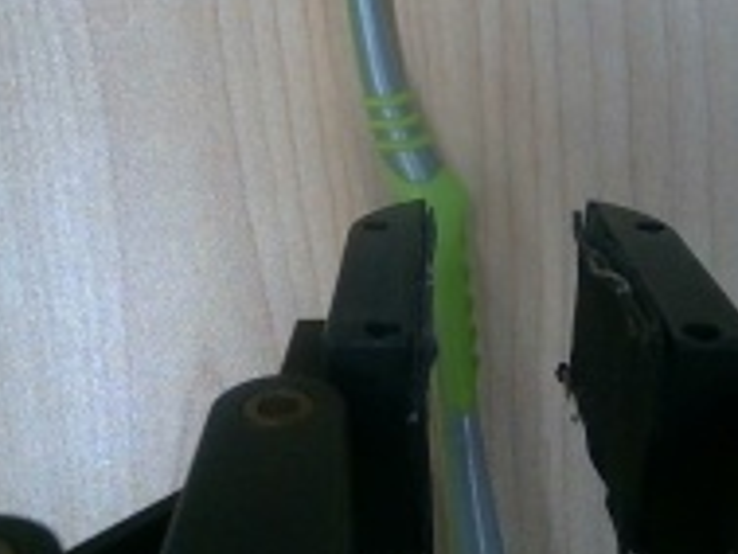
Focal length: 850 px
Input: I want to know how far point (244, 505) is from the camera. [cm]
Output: About 6.2 centimetres.
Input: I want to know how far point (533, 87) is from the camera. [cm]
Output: About 13.8 centimetres.
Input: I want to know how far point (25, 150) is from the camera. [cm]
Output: About 13.6 centimetres.
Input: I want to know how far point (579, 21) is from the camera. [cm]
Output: About 13.7 centimetres.
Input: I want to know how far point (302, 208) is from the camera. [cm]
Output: About 13.9 centimetres.
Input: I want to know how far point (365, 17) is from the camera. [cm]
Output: About 13.0 centimetres.
